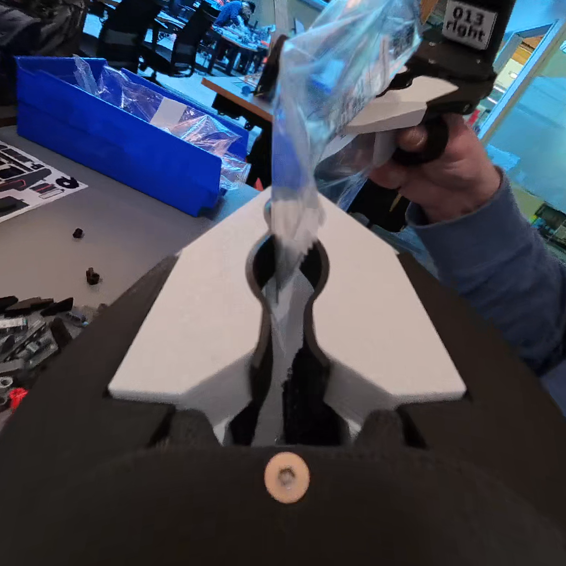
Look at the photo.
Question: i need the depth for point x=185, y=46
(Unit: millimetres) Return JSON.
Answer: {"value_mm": 2898}

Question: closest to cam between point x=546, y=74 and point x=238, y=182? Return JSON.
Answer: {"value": "point x=238, y=182"}

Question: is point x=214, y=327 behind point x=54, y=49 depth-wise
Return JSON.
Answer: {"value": false}

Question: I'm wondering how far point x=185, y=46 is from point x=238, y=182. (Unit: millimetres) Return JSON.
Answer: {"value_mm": 3142}

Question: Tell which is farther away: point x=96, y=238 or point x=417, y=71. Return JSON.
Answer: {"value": "point x=96, y=238"}

